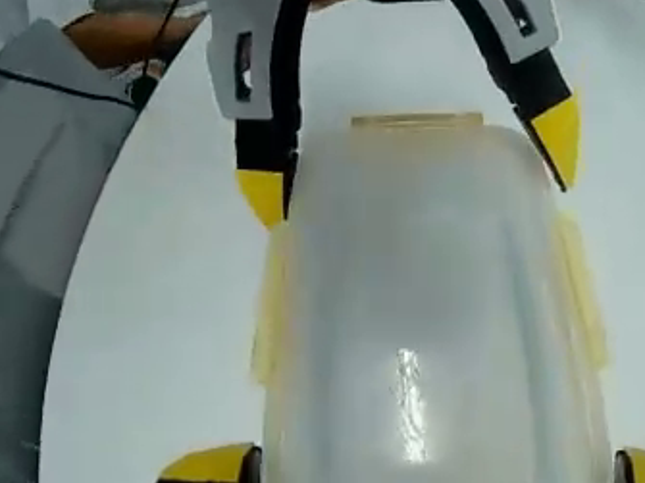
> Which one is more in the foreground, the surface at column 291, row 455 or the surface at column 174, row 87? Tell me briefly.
Pretty sure it's the surface at column 291, row 455.
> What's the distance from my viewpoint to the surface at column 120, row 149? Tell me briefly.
It's roughly 36.9 cm from the lens.
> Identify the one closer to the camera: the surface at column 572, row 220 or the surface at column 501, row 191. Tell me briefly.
The nearer one is the surface at column 501, row 191.
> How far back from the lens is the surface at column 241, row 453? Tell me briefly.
Approximately 10.4 cm.
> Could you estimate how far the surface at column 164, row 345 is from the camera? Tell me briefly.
I'd say 22.8 cm.
